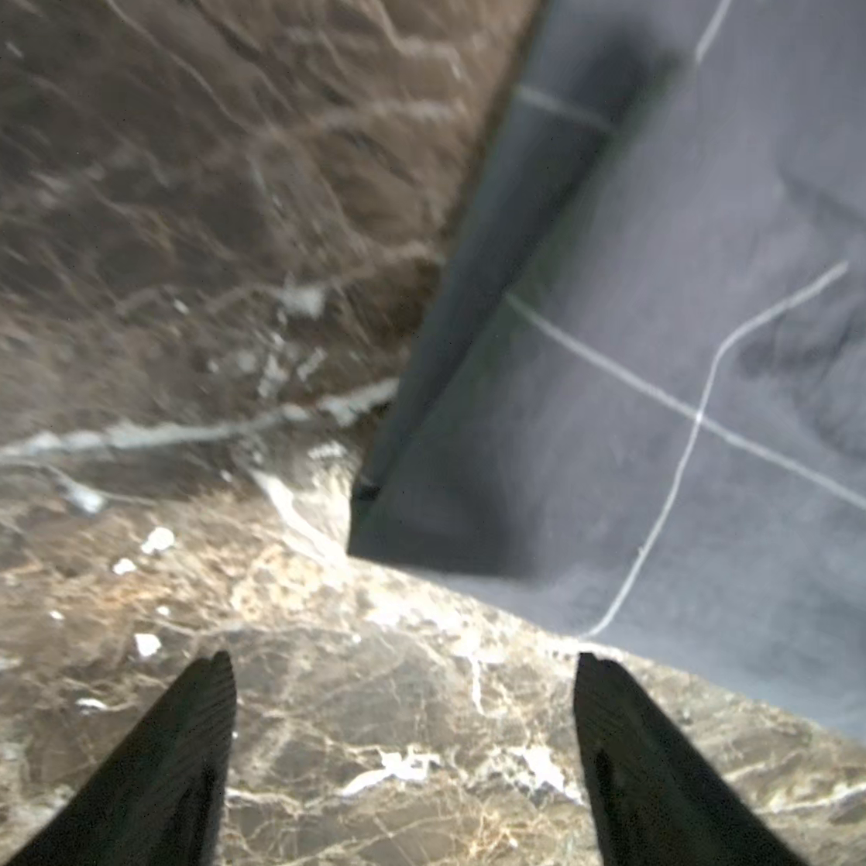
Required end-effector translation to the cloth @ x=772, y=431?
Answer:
I'd say 7.9 centimetres right, 2.9 centimetres up and 3.6 centimetres forward.
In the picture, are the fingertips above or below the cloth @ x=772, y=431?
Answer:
In the picture, the fingertips are below the cloth @ x=772, y=431.
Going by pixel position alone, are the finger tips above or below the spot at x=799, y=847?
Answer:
The finger tips appear above the spot at x=799, y=847 in the photo.
